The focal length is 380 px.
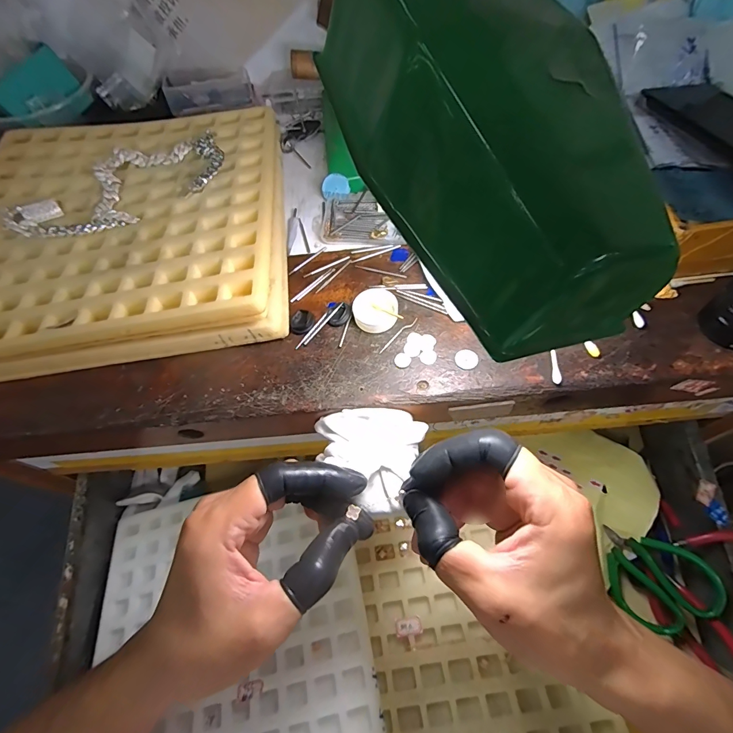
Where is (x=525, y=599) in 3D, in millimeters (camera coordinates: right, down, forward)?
(72, 106, 175)

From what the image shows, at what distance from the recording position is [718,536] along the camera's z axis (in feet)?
1.176

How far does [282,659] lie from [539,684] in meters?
0.219

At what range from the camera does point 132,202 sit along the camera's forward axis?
32.8 cm

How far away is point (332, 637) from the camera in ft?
1.097

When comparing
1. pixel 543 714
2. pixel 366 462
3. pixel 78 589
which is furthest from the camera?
pixel 78 589

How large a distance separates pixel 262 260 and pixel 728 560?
0.493 m

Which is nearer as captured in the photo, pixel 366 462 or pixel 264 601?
pixel 264 601

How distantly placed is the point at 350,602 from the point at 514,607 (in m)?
0.218

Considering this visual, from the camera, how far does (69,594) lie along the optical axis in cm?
38.5

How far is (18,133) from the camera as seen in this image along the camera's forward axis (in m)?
0.371

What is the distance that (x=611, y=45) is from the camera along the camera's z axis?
1.081ft

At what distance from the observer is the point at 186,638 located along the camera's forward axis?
0.593 ft

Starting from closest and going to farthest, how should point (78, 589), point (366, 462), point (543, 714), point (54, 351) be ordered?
1. point (366, 462)
2. point (54, 351)
3. point (543, 714)
4. point (78, 589)

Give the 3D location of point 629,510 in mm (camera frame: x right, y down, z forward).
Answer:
(267, 146, 389)

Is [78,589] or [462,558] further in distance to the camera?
[78,589]

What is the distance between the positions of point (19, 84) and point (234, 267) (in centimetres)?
30.7

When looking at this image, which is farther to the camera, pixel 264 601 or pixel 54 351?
pixel 54 351

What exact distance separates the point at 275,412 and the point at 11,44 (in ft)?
1.420

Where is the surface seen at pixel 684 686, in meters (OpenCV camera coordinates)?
(0.154, 0.155, 0.186)

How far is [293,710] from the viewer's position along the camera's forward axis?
1.023ft

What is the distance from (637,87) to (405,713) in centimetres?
55.5

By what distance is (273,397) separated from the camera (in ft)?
0.855
